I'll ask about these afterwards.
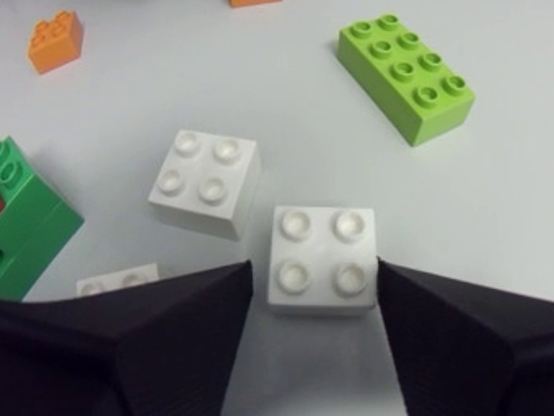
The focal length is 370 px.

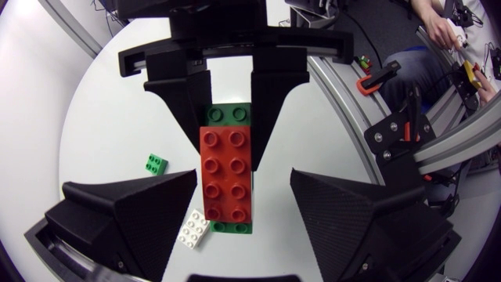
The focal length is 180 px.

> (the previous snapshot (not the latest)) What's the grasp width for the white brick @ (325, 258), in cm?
About 3.2 centimetres
